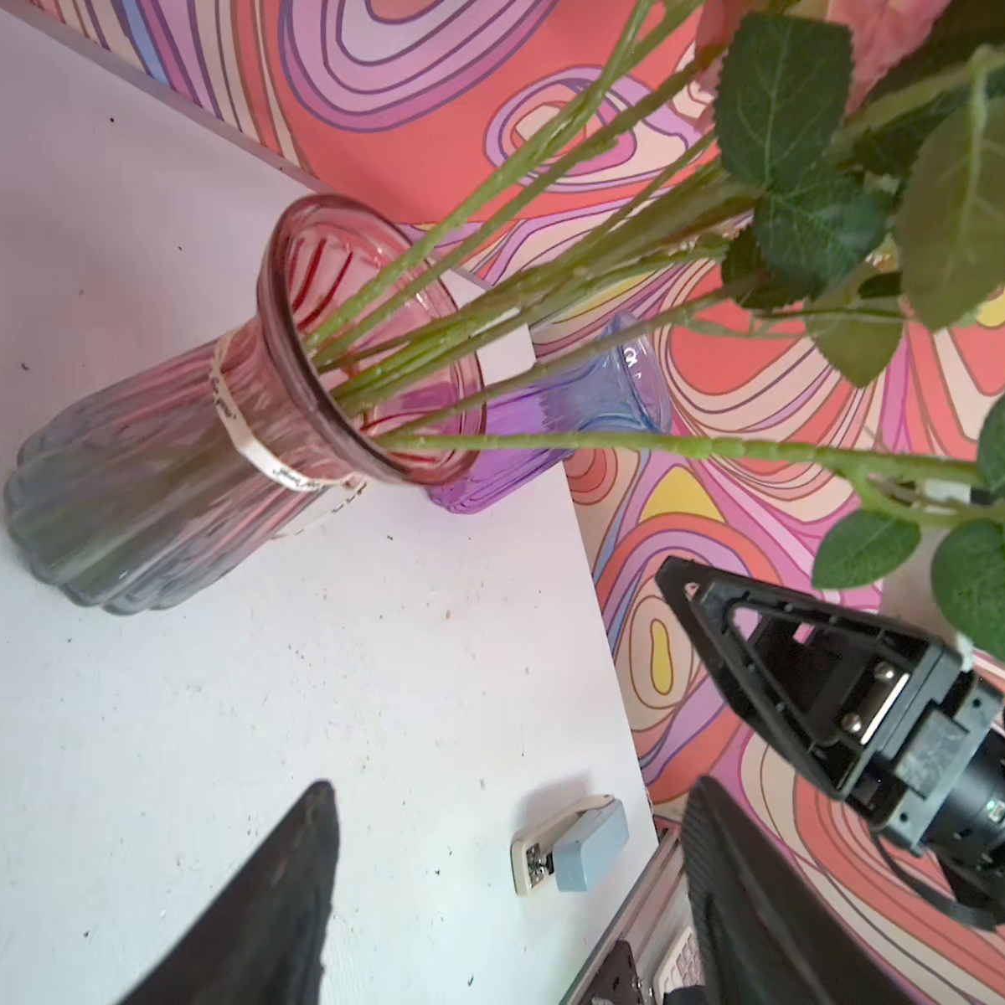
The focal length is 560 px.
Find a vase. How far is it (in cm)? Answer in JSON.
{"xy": [147, 490], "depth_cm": 22.6}
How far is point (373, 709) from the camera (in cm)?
40.9
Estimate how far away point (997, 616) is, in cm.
13.7
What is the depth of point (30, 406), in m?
0.286
